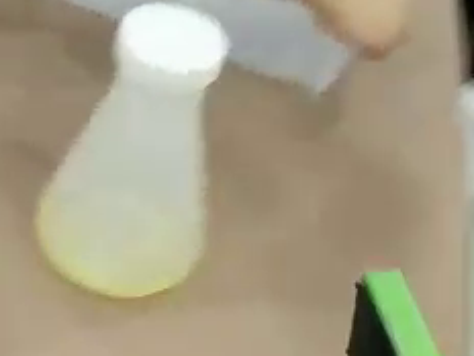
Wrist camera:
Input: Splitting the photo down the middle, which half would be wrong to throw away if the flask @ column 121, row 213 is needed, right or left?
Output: left
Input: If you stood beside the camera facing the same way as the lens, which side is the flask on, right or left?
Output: left
